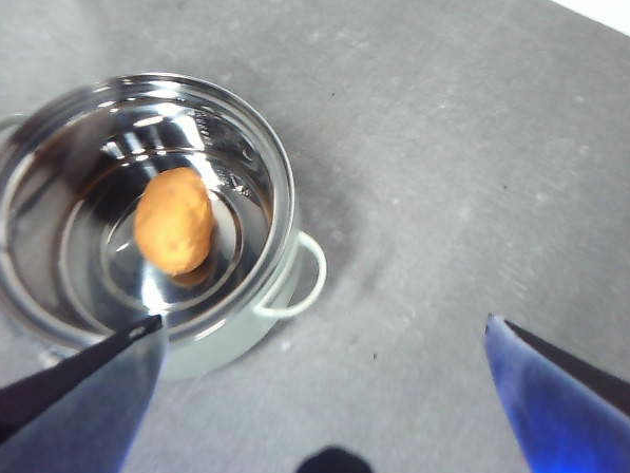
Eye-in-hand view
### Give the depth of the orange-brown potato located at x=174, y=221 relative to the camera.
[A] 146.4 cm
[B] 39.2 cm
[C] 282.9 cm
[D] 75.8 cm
[B]

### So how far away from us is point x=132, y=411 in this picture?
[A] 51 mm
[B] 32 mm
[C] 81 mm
[C]

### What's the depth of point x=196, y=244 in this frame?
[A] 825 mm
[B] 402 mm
[B]

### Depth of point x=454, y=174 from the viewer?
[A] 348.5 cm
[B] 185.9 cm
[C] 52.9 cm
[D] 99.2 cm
[C]

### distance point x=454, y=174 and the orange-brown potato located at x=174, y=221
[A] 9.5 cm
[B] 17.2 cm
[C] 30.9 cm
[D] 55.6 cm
[C]

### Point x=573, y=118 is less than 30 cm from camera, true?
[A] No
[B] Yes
[A]

